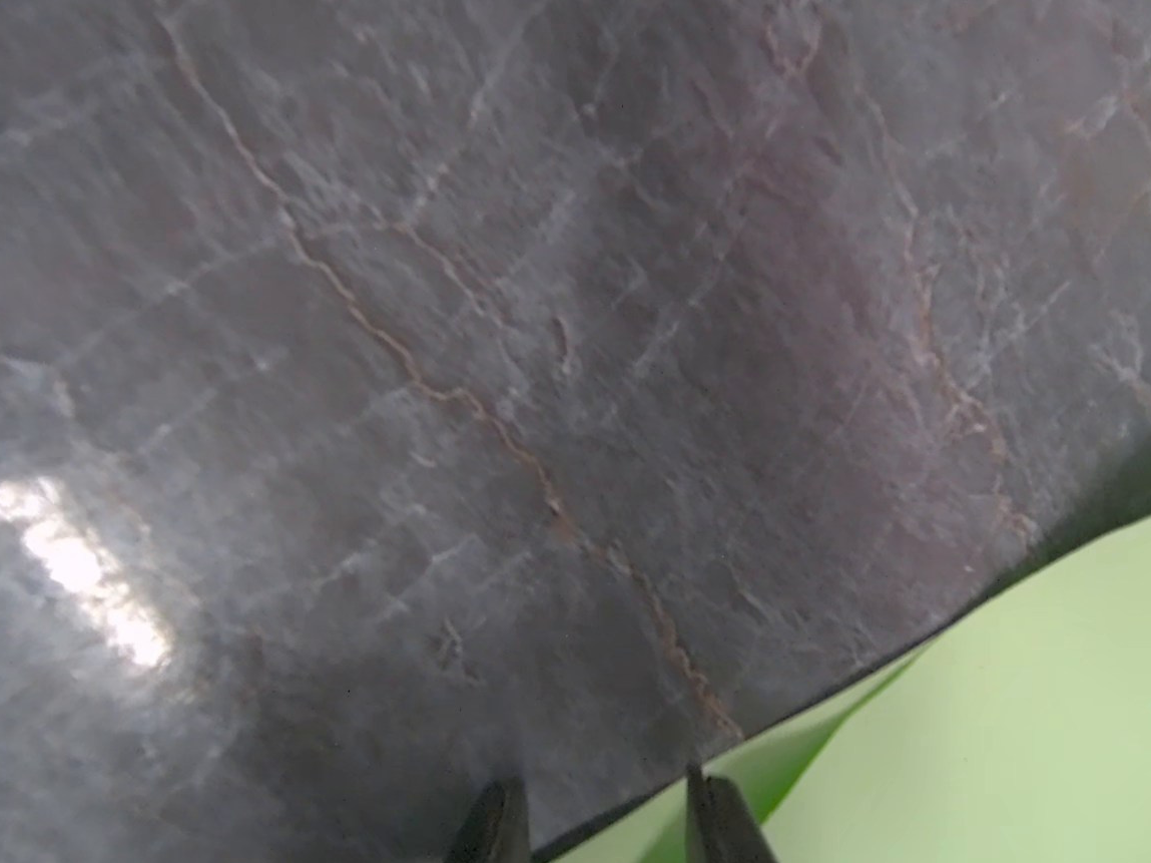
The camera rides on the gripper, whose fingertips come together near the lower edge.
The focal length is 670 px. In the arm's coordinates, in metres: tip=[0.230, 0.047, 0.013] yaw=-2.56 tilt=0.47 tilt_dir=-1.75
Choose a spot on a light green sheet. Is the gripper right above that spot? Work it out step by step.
Light green sheet: at (1107, 851)
Spot straight below the gripper: (585, 811)
Offset right in the picture ≈ 0.105 m
Offset up in the picture ≈ -0.030 m
Picture right, in the arm's axes = (cos(yaw), sin(yaw)) = (cos(-2.56), sin(-2.56)) = (-0.836, -0.549)
Picture up, in the arm's axes = (-sin(yaw), cos(yaw)) = (0.549, -0.836)
Move = offset right × picture right + offset up × picture up = 0.105 × (-0.836, -0.549) + (-0.030) × (0.549, -0.836) = (-0.104, -0.033) m
Target = tip + move = (0.230, 0.047) + (-0.104, -0.033) = (0.126, 0.014) m
Distance to move = √((-0.104)² + (-0.033)²) = 0.109 m
Lined up (within 0.02 m)? 0.109 ≥ 0.02, so no
